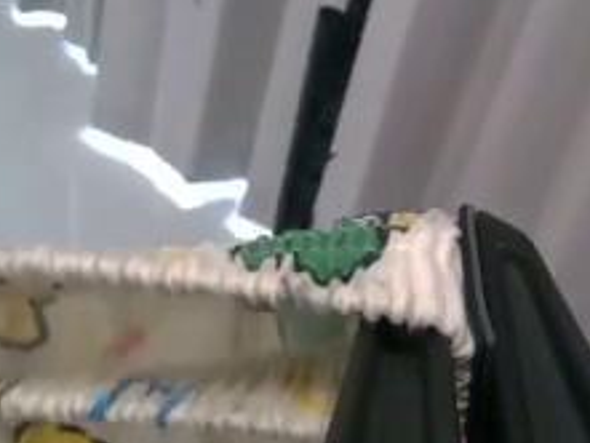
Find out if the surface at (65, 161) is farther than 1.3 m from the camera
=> Yep.
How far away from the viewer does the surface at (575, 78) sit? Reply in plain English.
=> From the lens, the surface at (575, 78) is about 1.16 m away.
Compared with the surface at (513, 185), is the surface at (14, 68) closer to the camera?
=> Nope.
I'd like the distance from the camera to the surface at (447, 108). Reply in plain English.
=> The estimated depth of the surface at (447, 108) from the camera is 1.33 m.
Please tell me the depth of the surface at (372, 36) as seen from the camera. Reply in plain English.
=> Relative to the camera, the surface at (372, 36) sits at a depth of 1.32 m.
